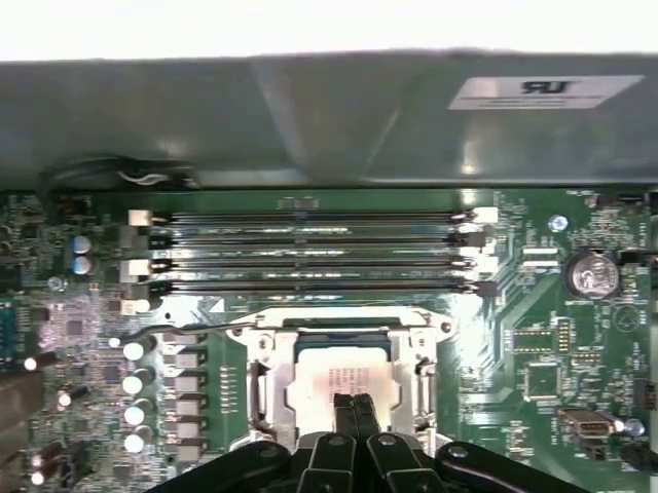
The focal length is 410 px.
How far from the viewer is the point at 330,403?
176mm

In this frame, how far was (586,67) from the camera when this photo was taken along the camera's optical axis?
66mm

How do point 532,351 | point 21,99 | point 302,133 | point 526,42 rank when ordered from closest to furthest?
point 526,42, point 21,99, point 302,133, point 532,351

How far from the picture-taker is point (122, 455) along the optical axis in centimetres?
18.4

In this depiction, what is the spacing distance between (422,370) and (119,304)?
0.139 metres

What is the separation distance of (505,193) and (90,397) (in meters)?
0.211

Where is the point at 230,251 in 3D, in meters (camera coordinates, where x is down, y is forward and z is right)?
(0.000, 0.183, -0.044)

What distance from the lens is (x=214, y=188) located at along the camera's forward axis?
18.5cm

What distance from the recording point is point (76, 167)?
0.460 feet

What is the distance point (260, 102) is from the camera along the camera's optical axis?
3.38 inches

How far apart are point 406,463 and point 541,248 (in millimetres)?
129

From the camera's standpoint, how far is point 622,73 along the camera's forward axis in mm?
68

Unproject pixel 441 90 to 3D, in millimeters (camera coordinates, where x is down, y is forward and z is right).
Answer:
(-31, 77, 21)

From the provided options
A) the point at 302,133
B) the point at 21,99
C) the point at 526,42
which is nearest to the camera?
the point at 526,42

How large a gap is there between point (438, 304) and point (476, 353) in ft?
0.095

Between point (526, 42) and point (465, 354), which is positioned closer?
point (526, 42)

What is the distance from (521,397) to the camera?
0.609 feet

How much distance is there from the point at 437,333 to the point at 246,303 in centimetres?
8.7

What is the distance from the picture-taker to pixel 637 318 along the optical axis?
0.186m

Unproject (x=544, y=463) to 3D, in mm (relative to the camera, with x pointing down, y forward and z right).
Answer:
(98, 186, 99)

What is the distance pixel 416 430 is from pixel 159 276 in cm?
13.2

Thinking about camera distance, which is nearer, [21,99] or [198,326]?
[21,99]

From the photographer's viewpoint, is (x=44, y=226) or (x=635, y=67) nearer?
(x=635, y=67)
